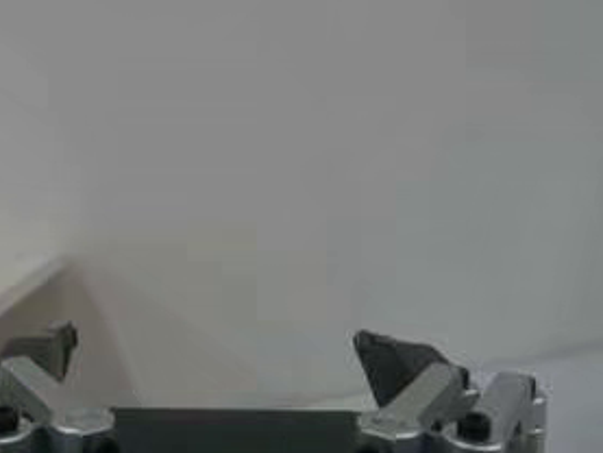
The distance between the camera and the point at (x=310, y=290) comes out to 27.7 inches.
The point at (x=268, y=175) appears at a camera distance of 26.4 inches.
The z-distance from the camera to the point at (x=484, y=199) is 27.0 inches.
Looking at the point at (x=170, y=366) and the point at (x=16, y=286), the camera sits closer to the point at (x=16, y=286).
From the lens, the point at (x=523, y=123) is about 26.4 inches away.
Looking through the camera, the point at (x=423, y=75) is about 25.7 inches away.
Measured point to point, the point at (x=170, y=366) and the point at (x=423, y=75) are 14.7 inches apart.
